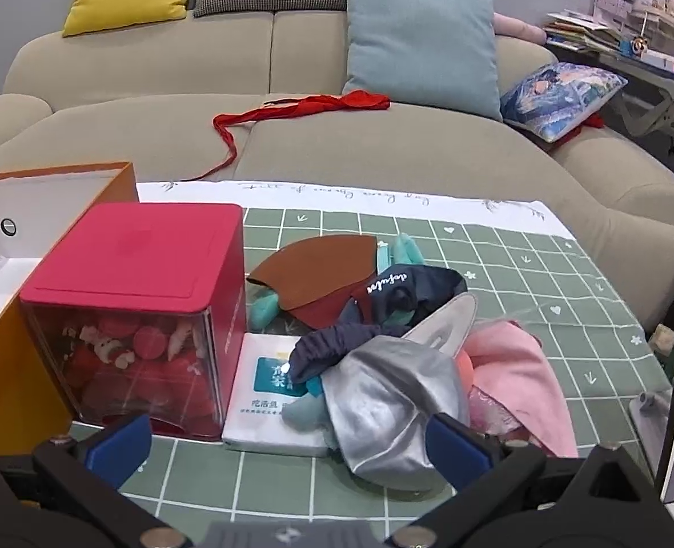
Query: Which is closer: the surface at 498,6, the surface at 339,272?
(a) the surface at 339,272
(b) the surface at 498,6
Result: (a) the surface at 339,272
Query: Find the depth of the surface at 47,140.
(a) 30.9 in
(b) 57.4 in
Result: (a) 30.9 in
Query: Give the depth of the surface at 293,85 relative to the camera.
(a) 27.3 in
(b) 45.3 in
(c) 16.5 in
Result: (b) 45.3 in
Query: Would you say the surface at 277,444 or the surface at 32,281 is farther from the camera?
(a) the surface at 277,444
(b) the surface at 32,281
Result: (a) the surface at 277,444
Query: Estimate how far from the lens the surface at 523,35 is.
(a) 101.0 in
(b) 221.4 in
(c) 46.1 in
Result: (c) 46.1 in
